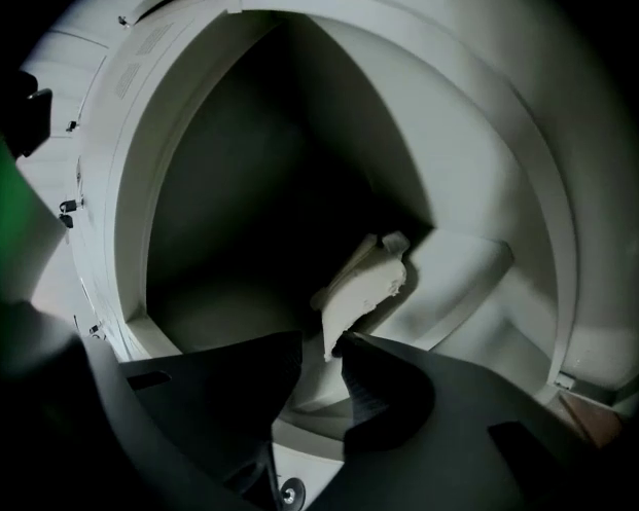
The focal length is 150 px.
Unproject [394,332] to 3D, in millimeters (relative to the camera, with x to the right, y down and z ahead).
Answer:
(63, 65, 114)

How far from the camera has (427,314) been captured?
10.0 centimetres

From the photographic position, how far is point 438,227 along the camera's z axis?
155mm

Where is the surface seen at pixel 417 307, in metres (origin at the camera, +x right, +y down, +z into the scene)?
(0.081, 0.043, 0.112)

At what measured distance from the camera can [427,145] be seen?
0.271ft

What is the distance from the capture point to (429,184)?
121 millimetres

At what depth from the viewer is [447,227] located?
14.0cm

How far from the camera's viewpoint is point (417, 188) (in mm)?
143

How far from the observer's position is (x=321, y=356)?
163 millimetres

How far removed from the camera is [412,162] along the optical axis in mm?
115
